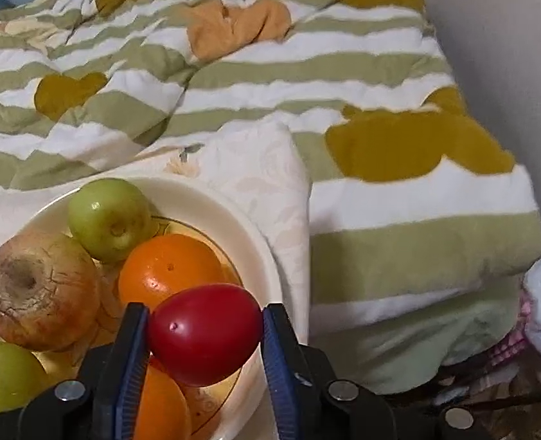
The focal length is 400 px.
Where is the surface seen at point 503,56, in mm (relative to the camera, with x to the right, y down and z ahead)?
(489, -320, 654)

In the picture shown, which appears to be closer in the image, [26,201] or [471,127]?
[26,201]

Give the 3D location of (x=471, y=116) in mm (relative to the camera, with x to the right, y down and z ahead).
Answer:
(497, -244, 851)

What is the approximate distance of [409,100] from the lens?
0.572 meters

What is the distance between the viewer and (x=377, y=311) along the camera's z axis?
40.3cm

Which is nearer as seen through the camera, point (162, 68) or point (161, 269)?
point (161, 269)

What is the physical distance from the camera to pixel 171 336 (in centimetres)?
10.5

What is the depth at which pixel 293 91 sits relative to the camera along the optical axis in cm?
61.6

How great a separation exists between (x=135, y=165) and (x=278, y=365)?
0.264 m

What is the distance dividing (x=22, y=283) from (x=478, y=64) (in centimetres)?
93.4

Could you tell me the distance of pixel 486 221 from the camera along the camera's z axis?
0.365 metres

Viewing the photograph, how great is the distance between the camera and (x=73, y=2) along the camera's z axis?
0.874 metres

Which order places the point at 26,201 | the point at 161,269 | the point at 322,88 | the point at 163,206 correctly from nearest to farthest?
the point at 161,269, the point at 163,206, the point at 26,201, the point at 322,88

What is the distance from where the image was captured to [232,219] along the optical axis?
0.753 feet

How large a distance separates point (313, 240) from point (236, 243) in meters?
0.185

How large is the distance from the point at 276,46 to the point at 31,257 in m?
0.644

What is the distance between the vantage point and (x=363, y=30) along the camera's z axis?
2.256 ft

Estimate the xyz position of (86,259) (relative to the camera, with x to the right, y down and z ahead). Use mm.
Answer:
(-101, 22, 200)

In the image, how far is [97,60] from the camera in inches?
29.18

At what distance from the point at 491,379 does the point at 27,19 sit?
1.408 metres

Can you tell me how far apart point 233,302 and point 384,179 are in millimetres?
332

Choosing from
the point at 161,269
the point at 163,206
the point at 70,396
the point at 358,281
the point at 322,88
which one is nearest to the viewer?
the point at 70,396

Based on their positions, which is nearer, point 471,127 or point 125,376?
point 125,376
